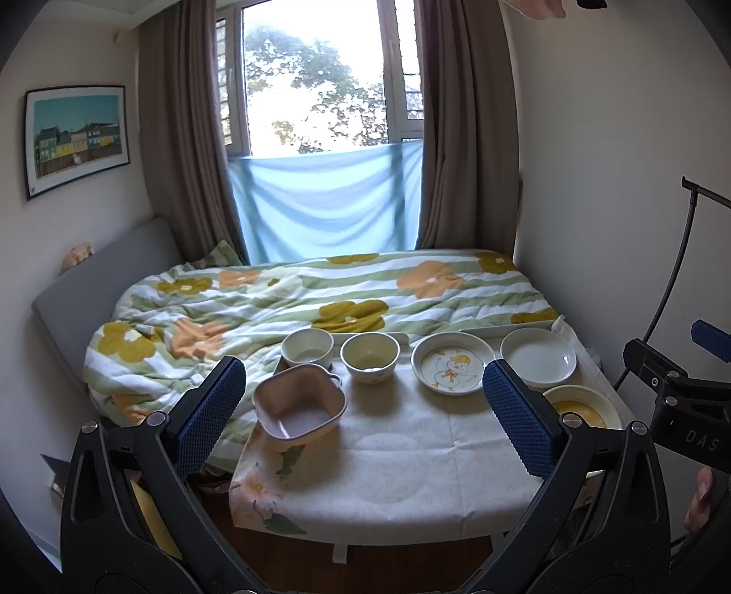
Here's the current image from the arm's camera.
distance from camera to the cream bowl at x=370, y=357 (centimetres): 57
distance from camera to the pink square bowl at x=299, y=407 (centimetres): 48
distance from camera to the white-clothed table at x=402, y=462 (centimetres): 37
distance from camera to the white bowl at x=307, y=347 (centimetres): 60
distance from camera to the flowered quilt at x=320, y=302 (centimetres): 112
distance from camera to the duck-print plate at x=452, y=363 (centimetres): 55
